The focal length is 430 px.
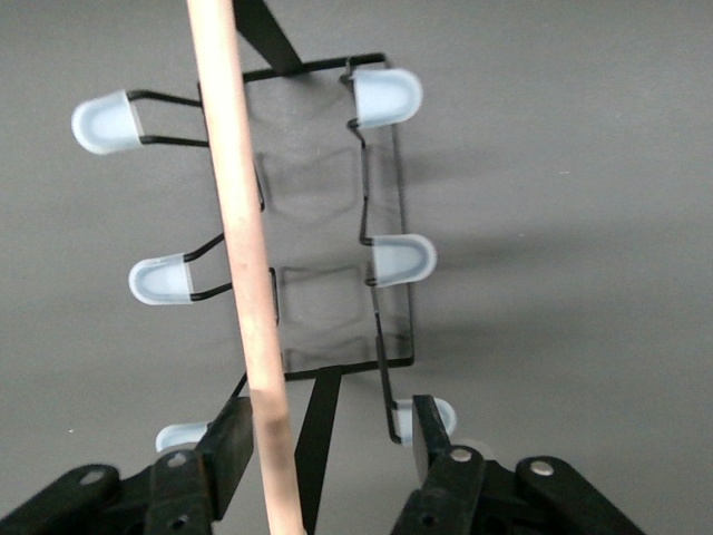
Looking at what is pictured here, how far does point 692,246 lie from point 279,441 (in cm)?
33.6

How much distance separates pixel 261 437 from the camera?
0.509 ft

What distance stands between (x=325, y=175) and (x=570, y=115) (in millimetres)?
181

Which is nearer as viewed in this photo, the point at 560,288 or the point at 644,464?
the point at 560,288

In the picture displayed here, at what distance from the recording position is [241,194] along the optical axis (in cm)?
13.8

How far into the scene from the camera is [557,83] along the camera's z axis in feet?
0.990

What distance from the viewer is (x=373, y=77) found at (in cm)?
15.9

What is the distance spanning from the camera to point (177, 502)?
0.296ft

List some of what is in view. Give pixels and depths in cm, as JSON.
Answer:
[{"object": "light wooden rod", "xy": [246, 268], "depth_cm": 14.3}]

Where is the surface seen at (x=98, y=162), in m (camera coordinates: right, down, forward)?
(-0.195, -0.082, 0.320)

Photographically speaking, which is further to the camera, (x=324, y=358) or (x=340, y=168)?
(x=324, y=358)

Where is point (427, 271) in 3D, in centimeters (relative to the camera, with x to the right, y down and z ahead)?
(2.7, 0.0, 17.4)

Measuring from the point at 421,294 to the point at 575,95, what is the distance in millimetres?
180

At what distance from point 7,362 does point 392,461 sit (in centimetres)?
33.1

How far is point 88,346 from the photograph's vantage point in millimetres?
350

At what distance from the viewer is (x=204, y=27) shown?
12.8 cm

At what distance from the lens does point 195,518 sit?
8.5 cm

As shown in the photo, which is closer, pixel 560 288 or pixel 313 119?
pixel 313 119
